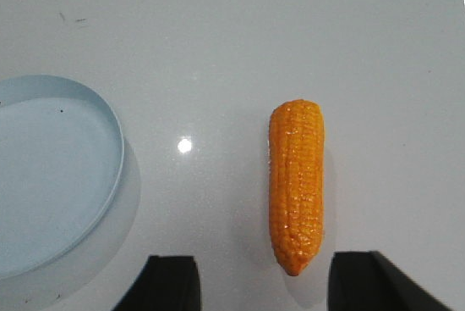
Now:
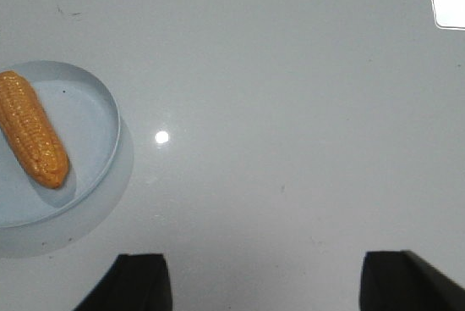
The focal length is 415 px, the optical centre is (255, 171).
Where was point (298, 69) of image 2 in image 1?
[337, 80]
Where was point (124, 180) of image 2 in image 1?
[127, 219]
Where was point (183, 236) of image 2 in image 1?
hidden
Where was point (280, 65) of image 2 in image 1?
[315, 76]
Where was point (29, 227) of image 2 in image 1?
[12, 277]
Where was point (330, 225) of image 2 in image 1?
hidden
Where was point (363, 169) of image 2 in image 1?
[424, 206]
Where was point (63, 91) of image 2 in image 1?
[61, 110]
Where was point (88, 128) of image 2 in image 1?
[87, 154]
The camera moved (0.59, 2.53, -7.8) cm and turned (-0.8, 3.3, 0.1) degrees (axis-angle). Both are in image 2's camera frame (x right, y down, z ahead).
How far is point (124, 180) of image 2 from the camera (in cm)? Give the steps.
In image 1: (127, 219)
Lens distortion: small
Corrected for the turn = (127, 219) rotated by (0.8, -3.3, -0.1) degrees = (101, 214)
Parallax in y = 214 - 180 = 34 px
Pixels from centre = 214 - 171 = 43 px
Depth = (focal length * move down - pixels from centre * move ahead) / parallax = (415 * 2.53 - 43 * (-7.8)) / 34 = (1049.95 - (-335.4)) / 34 = 1385.35 / 34 = 40.7 cm
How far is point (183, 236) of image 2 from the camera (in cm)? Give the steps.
In image 1: hidden, so can't triangulate
Depth by eye: about 38.3 cm
